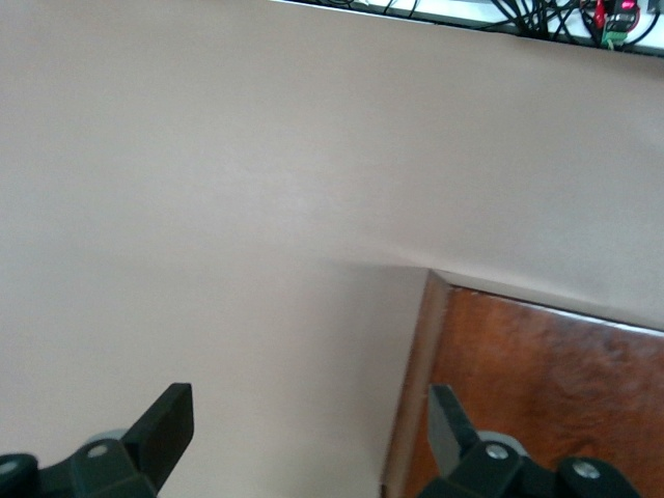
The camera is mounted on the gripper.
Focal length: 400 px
Input: Is the spot at pixel (110, 77) out past 140 cm from the camera? Yes or no?
Output: No
Input: Please compare the spot at pixel (565, 319) and the spot at pixel (563, 135) and say which is nearer to the camera.
Output: spot at pixel (565, 319)
Input: Which object has the greater depth, the box @ (541, 394) or the spot at pixel (331, 271)?
Output: spot at pixel (331, 271)
Input: please estimate depth for the spot at pixel (278, 281)
(in cm) Just the number.
Output: 63.3
Input: What's the depth of the spot at pixel (319, 301) in this frame? (in cm) Just the number.
Output: 62.4
